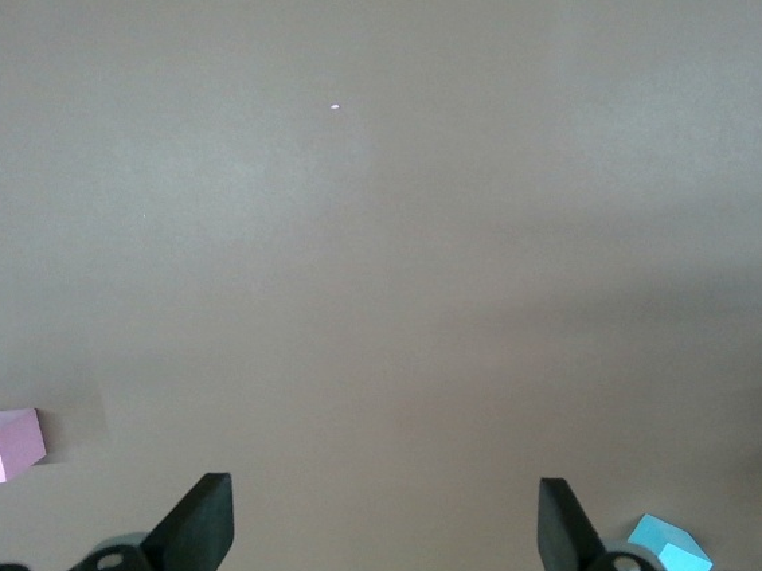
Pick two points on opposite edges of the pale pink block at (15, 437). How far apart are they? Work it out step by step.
True size ≈ 7.0 cm
Edge pixels: (15, 410), (15, 474)
Size in pixels = 474 - 410 = 64 px
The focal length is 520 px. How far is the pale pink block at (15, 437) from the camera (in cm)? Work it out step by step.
Distance from the camera = focal length · true size / size in pixels = 520 · 7.0 / 64 = 56.9 cm
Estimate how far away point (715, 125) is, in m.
0.54
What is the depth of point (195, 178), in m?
0.55
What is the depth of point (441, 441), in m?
0.61
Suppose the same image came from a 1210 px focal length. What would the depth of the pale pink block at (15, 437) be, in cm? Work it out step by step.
Distance from the camera = focal length · true size / size in pixels = 1210 · 7.0 / 64 = 132.3 cm
